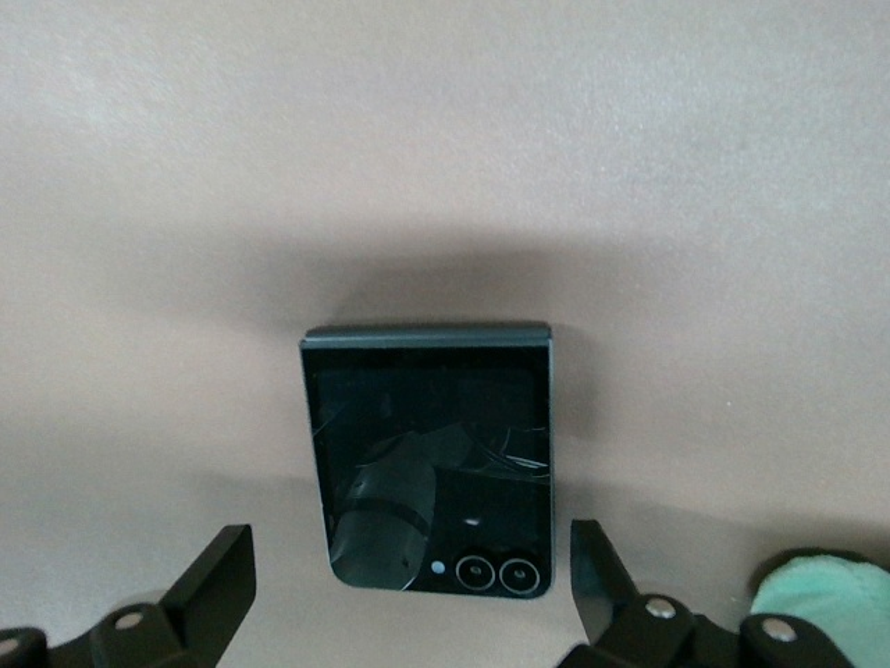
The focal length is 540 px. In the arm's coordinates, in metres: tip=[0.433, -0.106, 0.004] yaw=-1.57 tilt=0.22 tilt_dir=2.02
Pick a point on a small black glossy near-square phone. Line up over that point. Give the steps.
Small black glossy near-square phone: pixel (429, 466)
Going straight down, the gripper lands at: (413, 532)
Error right in the image ≈ 0.006 m
Error up in the image ≈ 0.023 m
Image right, in the arm's axes = (cos(yaw), sin(yaw)) = (cos(-1.57), sin(-1.57)) = (0.001, -1.000)
Image up, in the arm's axes = (-sin(yaw), cos(yaw)) = (1.000, 0.001)
Move = error right · image right + error up · image up = 0.006 · (0.001, -1.000) + 0.023 · (1.000, 0.001) = (0.023, -0.006) m
New position = tip + move = (0.433, -0.106) + (0.023, -0.006) = (0.456, -0.112) m
Length of the move = √(0.023² + (-0.006)²) = 0.024 m
Already lined up (within 0.02 m)? 0.024 ≥ 0.02, so no
